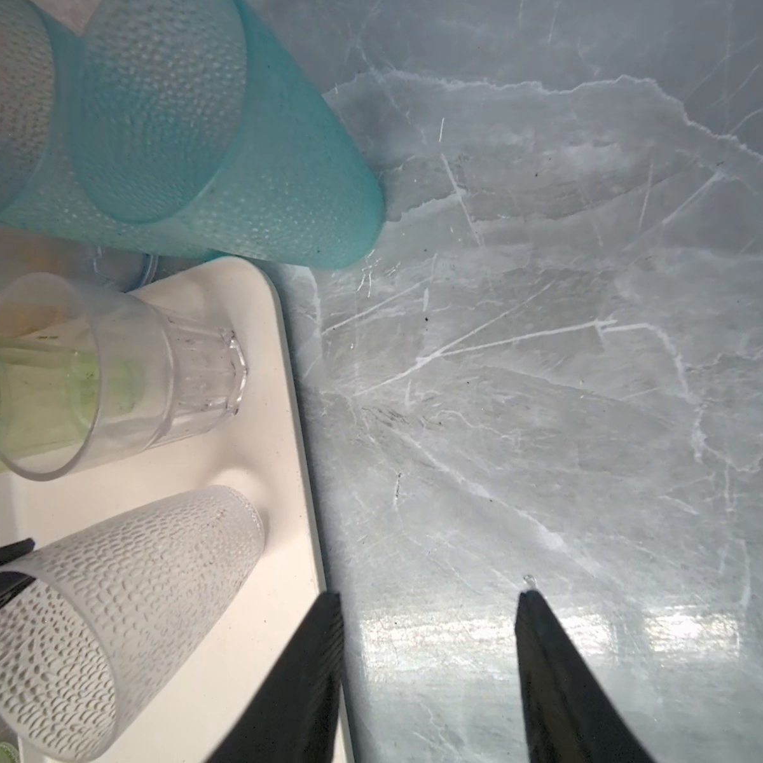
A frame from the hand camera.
Wrist camera up/down from the gripper axis toward the dimpled teal tumbler at pixel (215, 152) = Up.
side offset from the gripper to the dimpled teal tumbler at pixel (215, 152) = Left by 6 cm.
the dimpled teal tumbler at pixel (215, 152) along-axis offset from fingertips = 8 cm.
